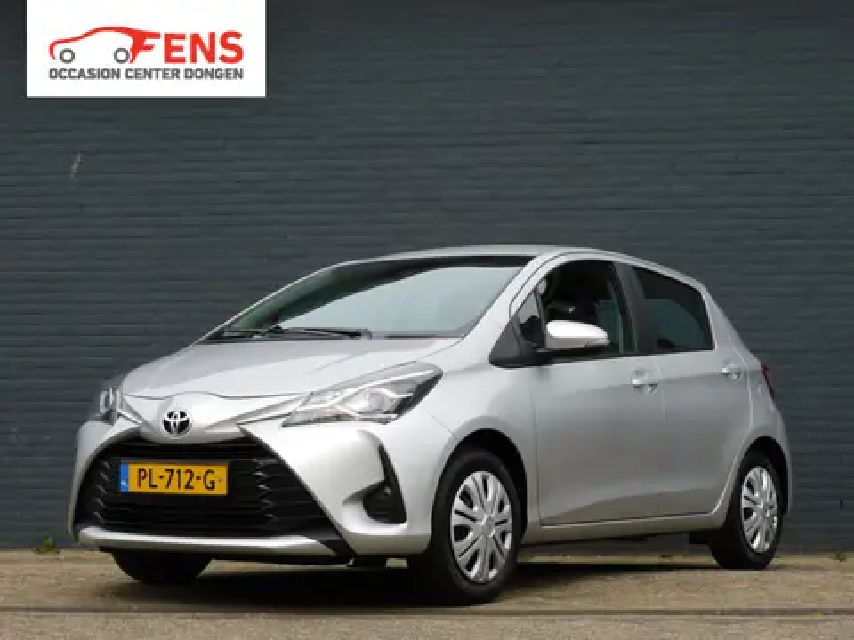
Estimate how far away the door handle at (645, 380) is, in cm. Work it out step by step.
Edge pixels: (631, 380), (659, 380)
Physical span ≈ 12.3 cm
Span in the image = 659 - 631 = 28 px
Focal length ≈ 1970 px
Depth = focal length * physical span / span in the image = 1970 * 12.3 / 28 = 865.4 cm
